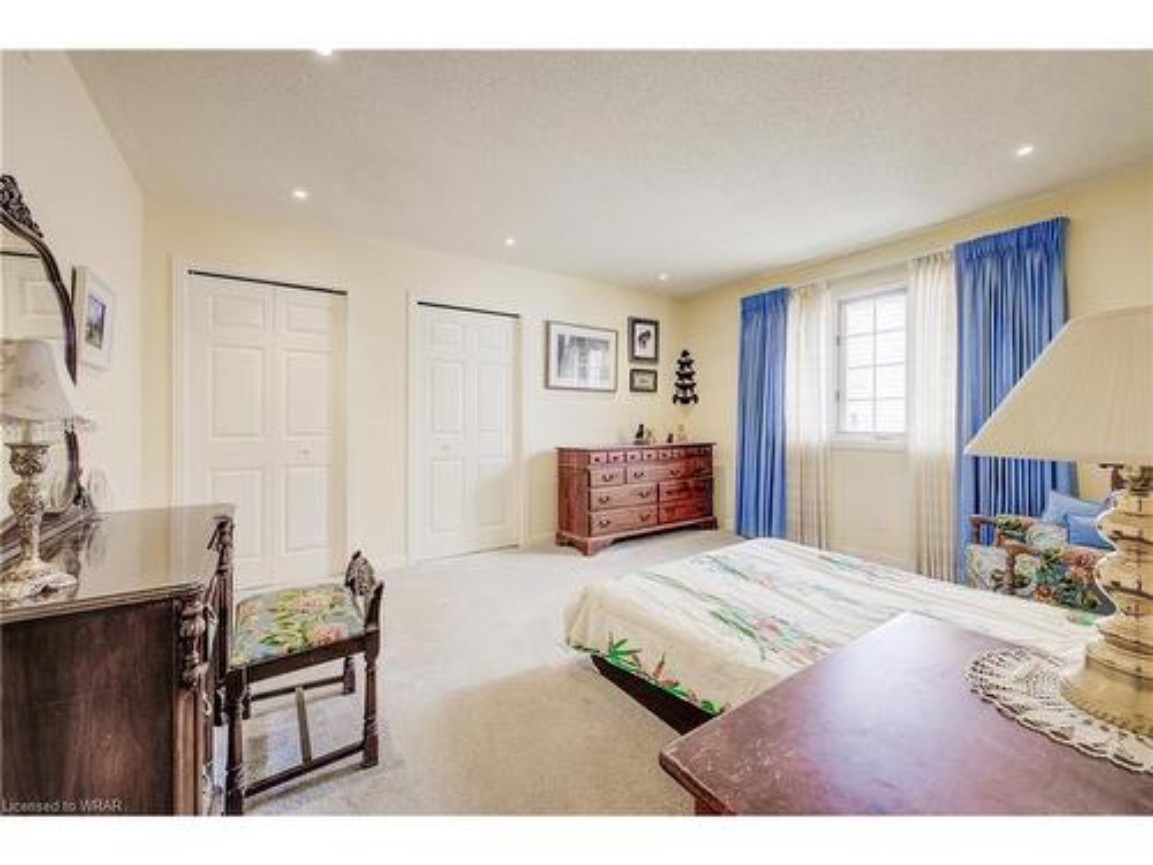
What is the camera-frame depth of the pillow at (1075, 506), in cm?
255.7
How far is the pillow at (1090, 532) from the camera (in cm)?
229.3
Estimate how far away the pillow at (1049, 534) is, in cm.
243.0
